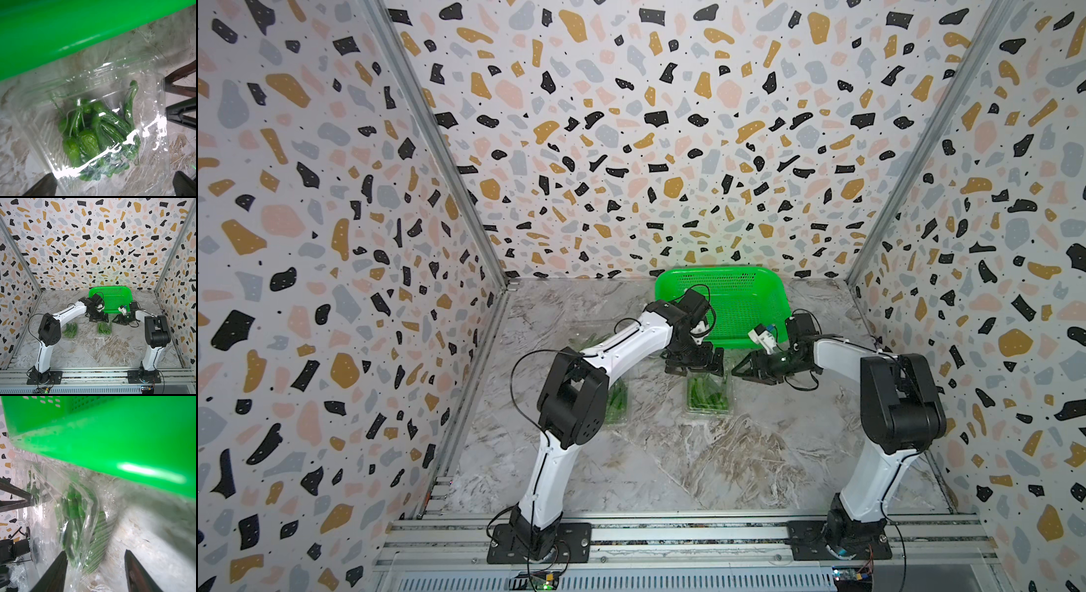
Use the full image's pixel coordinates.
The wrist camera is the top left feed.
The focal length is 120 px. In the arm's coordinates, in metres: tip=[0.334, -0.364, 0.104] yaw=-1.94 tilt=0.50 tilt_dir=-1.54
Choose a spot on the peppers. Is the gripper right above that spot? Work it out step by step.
Peppers: pixel (87, 140)
Where the gripper would land: (93, 140)
Offset right in the picture ≈ -0.007 m
Offset up in the picture ≈ 0.002 m
Picture right, in the arm's axes = (cos(yaw), sin(yaw)) = (cos(-1.94), sin(-1.94)) = (-0.361, -0.933)
Picture up, in the arm's axes = (-sin(yaw), cos(yaw)) = (0.933, -0.361)
Move = offset right · picture right + offset up · picture up = -0.007 · (-0.361, -0.933) + 0.002 · (0.933, -0.361) = (0.004, 0.006) m
New position = tip + move = (0.334, -0.364) + (0.004, 0.006) = (0.338, -0.358) m
Distance to move = √(0.004² + 0.006²) = 0.007 m
Lined up (within 0.02 m)? 0.007 < 0.02, so yes
